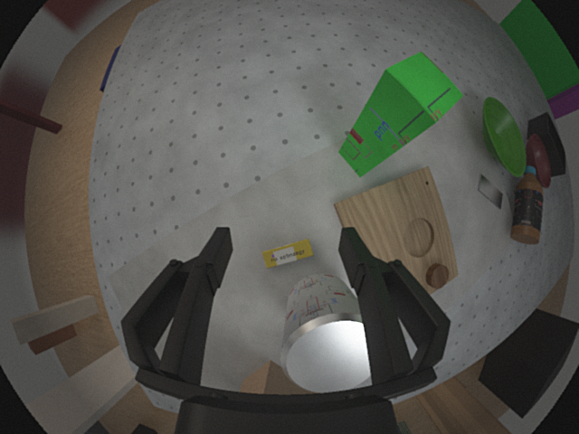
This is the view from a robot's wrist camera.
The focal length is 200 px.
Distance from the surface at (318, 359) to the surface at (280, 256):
12 cm
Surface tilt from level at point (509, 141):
43 deg
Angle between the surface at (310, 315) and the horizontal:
89 deg
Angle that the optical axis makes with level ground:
87 deg
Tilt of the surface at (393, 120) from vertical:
0 deg
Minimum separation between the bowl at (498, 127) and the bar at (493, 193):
4 cm
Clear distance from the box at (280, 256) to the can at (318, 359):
2 cm
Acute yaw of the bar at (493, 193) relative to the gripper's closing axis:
22 deg
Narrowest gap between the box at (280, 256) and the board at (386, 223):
4 cm
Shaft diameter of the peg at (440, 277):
3 cm
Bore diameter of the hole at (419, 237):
5 cm
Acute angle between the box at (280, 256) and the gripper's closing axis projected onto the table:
17 deg
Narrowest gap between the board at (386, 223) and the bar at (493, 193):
10 cm
